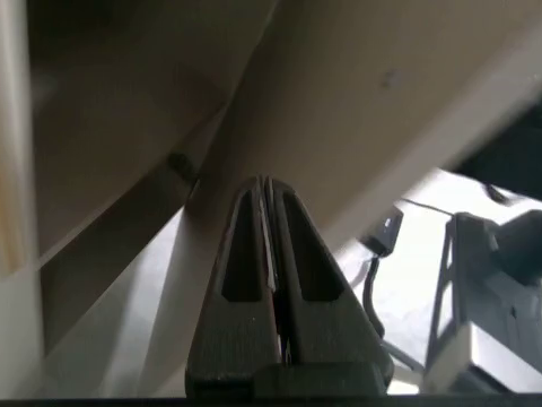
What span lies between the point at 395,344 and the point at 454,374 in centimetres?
53.7

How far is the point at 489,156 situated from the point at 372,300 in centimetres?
60.1

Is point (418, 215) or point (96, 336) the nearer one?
point (96, 336)

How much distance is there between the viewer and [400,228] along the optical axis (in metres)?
1.143

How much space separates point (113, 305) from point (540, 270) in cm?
70.9

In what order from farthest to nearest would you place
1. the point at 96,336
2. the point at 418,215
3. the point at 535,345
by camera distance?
the point at 418,215, the point at 96,336, the point at 535,345

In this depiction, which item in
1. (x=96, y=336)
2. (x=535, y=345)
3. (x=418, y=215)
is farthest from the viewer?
(x=418, y=215)

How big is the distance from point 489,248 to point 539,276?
62mm

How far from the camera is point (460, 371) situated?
388 mm

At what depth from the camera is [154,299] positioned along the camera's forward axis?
0.770 metres

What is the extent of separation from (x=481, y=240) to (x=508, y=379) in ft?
0.654

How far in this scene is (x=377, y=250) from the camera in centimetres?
99.6

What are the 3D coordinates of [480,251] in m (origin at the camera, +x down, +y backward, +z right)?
(0.065, -0.519, 0.280)

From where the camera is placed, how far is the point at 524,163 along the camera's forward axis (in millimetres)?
407

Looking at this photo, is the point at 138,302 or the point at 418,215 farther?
the point at 418,215

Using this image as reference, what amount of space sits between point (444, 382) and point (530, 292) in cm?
20.0

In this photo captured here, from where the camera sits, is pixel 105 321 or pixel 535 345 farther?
pixel 105 321

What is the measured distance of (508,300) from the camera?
1.584 ft

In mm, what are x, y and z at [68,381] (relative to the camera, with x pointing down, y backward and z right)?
(309, -600, -351)

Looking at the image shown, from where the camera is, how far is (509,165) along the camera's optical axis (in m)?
0.411

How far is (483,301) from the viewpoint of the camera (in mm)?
468

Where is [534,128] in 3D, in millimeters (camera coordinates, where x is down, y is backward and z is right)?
(-74, -383, 257)

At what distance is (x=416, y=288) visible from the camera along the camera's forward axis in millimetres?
1012
